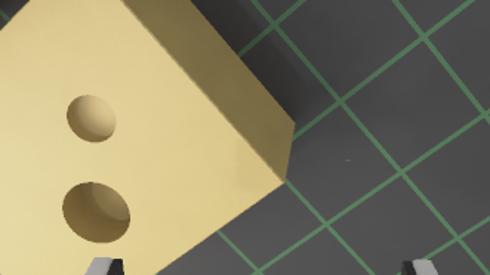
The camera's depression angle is 67°.
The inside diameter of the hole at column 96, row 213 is 2.4 cm.
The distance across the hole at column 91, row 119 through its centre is 1.7 cm.
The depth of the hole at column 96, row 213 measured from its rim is 1.6 cm.
